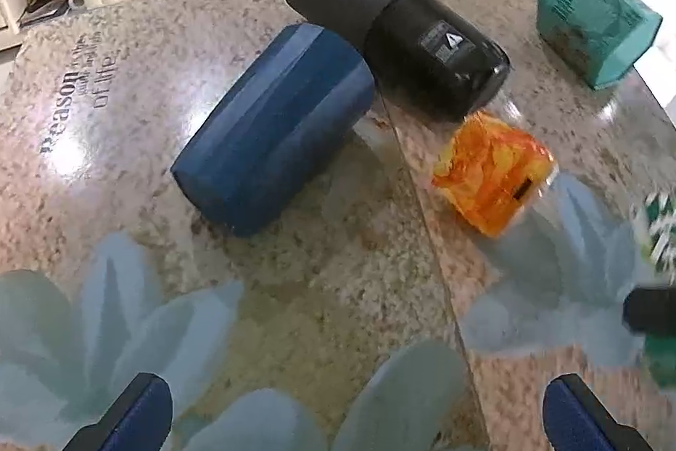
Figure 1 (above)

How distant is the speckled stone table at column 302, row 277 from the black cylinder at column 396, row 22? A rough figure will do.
0.18 metres.
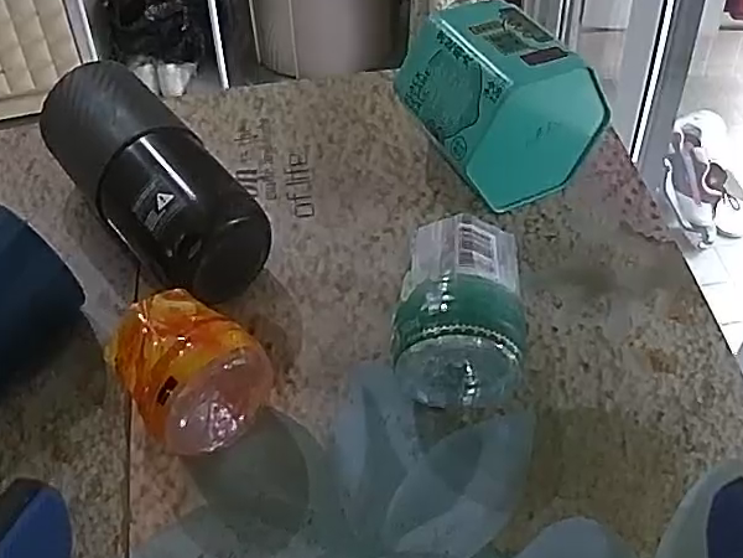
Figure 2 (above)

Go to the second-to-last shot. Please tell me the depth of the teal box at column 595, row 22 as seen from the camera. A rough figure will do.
0.31 metres.
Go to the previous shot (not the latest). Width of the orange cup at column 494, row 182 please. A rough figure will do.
0.05 metres.
